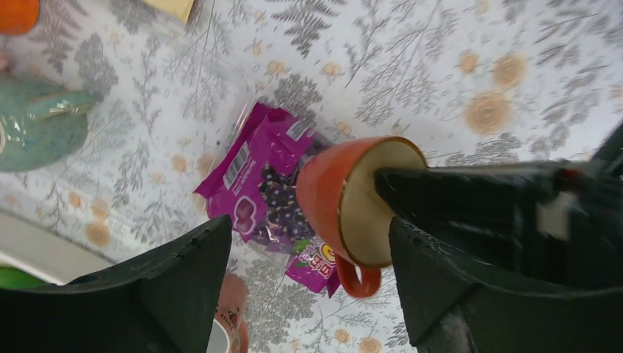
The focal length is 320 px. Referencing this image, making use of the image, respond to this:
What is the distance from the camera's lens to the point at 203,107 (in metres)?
0.359

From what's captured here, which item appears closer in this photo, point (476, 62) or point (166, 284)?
point (166, 284)

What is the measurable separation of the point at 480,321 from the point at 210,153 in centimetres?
35.0

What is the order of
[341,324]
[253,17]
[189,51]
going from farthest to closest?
[341,324]
[189,51]
[253,17]

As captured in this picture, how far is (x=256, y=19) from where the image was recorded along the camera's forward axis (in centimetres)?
32.3

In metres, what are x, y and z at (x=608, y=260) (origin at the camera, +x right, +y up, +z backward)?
(0.085, -0.023, -0.090)

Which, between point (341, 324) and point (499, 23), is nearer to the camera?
point (499, 23)

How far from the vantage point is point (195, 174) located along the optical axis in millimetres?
385

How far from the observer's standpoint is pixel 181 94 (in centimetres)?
35.9

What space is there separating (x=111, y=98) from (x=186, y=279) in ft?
1.208

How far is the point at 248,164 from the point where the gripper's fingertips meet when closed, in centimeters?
15.7

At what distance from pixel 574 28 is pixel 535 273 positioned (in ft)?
0.945

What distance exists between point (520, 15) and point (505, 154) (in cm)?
12.9

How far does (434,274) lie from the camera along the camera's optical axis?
92mm

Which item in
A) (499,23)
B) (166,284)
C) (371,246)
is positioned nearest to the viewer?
(166,284)

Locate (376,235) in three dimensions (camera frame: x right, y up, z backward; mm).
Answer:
(33, -29, -166)

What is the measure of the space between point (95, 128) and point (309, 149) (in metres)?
0.290

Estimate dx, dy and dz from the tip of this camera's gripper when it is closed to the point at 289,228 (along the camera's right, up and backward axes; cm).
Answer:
(-2.1, -2.8, -15.5)

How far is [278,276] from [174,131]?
220mm

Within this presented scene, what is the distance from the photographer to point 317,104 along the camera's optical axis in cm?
33.7

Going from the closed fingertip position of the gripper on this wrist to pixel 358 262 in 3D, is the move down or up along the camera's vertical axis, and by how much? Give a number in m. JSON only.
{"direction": "down", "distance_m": 0.021}

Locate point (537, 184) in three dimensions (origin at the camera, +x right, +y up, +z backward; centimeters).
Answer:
(7.7, -0.1, -10.7)

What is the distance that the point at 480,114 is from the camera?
0.313 meters

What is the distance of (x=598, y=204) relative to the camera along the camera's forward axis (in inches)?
3.76

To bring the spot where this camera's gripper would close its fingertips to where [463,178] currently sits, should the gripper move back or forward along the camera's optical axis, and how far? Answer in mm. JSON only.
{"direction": "back", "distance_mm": 18}

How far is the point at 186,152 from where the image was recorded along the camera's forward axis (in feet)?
1.242

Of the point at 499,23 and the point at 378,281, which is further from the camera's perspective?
the point at 499,23
